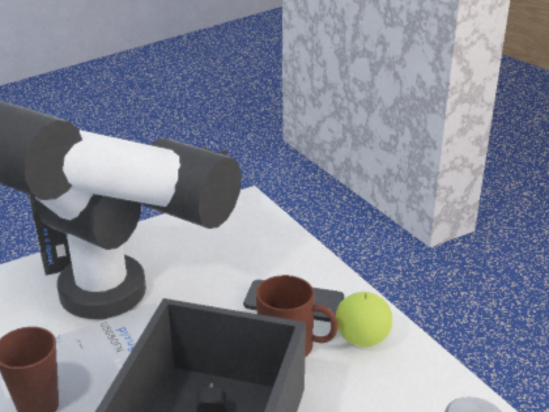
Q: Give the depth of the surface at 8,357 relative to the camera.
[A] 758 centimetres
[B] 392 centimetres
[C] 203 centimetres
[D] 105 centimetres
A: D
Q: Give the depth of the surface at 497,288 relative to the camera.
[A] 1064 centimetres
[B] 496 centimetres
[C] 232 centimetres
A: C
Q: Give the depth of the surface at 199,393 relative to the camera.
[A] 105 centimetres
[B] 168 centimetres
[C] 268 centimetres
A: A
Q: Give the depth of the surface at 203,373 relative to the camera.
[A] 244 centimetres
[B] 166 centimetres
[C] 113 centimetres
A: C
